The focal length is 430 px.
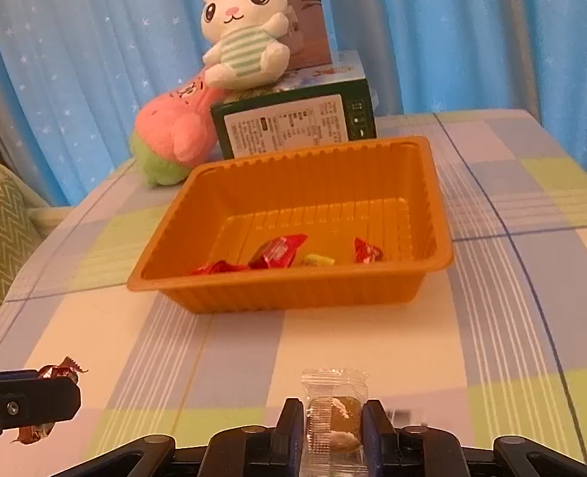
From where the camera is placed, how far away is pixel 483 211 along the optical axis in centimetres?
44.6

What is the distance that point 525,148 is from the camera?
0.558 m

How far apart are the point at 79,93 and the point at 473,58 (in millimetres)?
1042

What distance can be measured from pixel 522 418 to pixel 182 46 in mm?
952

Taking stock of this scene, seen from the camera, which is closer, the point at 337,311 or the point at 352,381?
the point at 352,381

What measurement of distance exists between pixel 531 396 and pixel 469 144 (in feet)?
1.405

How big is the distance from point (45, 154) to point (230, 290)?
129.4 centimetres

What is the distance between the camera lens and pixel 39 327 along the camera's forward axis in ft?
1.507

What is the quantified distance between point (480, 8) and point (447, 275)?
1.908 ft

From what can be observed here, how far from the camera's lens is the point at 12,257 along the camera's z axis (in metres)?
1.136

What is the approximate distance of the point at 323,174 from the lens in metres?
0.491

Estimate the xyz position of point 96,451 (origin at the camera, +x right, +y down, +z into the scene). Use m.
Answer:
(-0.163, 0.163, 0.298)

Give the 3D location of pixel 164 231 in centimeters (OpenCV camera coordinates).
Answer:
(-12.8, -1.0, 42.6)

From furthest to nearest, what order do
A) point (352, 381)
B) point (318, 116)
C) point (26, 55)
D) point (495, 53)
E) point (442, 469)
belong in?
point (26, 55) > point (495, 53) > point (318, 116) > point (352, 381) > point (442, 469)

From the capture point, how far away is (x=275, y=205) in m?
0.518

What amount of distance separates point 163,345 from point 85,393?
8.8 cm

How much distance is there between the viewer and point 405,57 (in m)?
0.783

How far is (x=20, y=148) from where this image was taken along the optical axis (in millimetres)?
1313

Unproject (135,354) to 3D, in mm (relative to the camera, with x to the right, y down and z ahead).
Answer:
(-149, 103, 383)

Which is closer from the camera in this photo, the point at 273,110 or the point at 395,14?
the point at 273,110

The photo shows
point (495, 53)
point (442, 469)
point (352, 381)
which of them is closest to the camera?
point (442, 469)

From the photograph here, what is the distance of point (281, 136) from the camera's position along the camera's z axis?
56.3 cm

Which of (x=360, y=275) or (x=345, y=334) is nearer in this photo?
(x=360, y=275)
